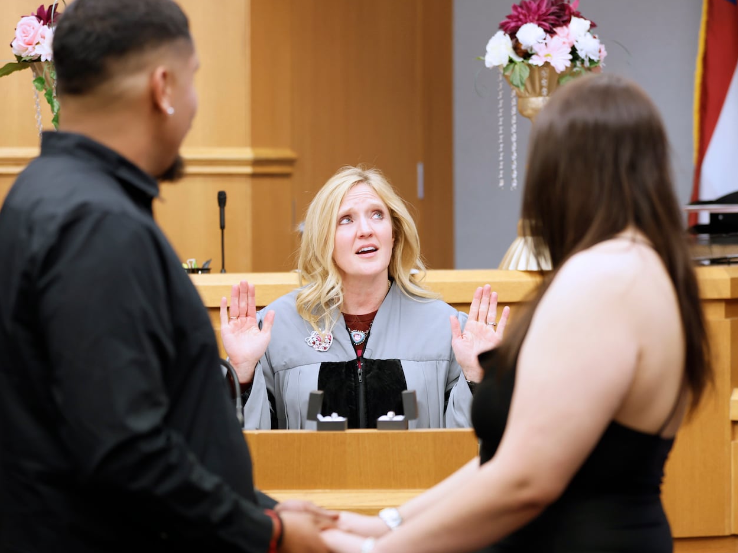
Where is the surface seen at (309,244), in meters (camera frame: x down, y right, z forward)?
(-0.10, -0.18, 5.82)

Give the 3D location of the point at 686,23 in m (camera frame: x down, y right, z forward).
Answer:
(-1.40, 1.76, 10.75)

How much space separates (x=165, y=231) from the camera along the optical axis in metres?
8.99

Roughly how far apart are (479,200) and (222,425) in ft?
30.4

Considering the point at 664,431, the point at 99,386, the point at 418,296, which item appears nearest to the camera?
the point at 99,386

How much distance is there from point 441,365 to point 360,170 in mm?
793

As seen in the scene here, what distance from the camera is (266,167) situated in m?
9.12

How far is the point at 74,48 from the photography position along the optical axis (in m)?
2.44

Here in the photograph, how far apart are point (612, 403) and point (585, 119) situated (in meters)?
0.40

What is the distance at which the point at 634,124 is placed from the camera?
262cm

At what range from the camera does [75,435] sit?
2.24 meters

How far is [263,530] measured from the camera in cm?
247

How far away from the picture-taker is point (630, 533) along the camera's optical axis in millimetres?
2613

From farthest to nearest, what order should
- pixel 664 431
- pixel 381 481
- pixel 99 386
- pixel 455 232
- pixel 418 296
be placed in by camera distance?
1. pixel 455 232
2. pixel 418 296
3. pixel 381 481
4. pixel 664 431
5. pixel 99 386

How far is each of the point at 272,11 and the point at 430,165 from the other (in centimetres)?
236

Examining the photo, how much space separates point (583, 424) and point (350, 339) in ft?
10.3

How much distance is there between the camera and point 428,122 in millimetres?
11339

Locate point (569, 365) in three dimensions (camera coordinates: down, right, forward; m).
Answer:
(0.11, 0.25, 2.45)

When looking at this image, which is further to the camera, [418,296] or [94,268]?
[418,296]

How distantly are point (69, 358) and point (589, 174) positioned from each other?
779 mm

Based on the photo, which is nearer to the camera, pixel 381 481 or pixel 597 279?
pixel 597 279

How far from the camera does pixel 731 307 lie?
19.4 ft

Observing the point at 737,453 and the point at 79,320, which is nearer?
the point at 79,320
